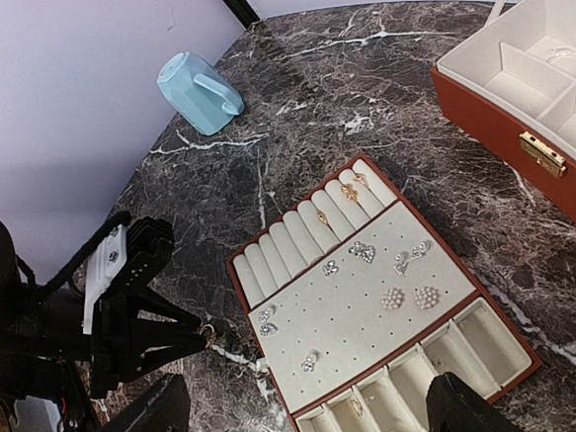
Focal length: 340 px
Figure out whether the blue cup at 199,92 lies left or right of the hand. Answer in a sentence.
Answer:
To bring the tool in line with the blue cup at 199,92, nudge it left.
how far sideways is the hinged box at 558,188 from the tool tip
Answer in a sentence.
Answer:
The left/right displacement of the hinged box at 558,188 relative to the tool tip is 0.169 meters right.
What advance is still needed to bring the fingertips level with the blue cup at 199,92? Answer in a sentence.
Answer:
The remaining forward travel before the fingers are even with the blue cup at 199,92 is 0.380 meters.
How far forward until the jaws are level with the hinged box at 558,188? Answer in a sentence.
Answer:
Along where the gripper points, the separation between its tips and the hinged box at 558,188 is 0.115 meters.
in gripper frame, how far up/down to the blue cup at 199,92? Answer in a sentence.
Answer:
For the arm to point straight at the blue cup at 199,92, its up/down shift in gripper coordinates is 0.066 meters up.
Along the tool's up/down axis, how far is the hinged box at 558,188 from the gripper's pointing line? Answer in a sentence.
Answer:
Viewed through the wrist-mounted camera, the hinged box at 558,188 is displaced vertically from the gripper's boresight by 0.029 meters up.
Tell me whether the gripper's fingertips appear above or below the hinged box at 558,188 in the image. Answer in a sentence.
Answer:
The gripper's fingertips appear below the hinged box at 558,188 in the image.
